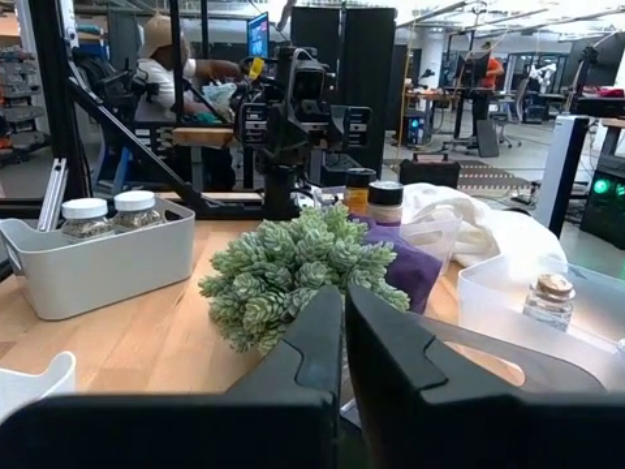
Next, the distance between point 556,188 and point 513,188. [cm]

105 cm.

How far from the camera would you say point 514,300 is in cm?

47 cm.

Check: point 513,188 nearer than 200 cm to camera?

No.

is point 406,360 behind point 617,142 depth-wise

No.

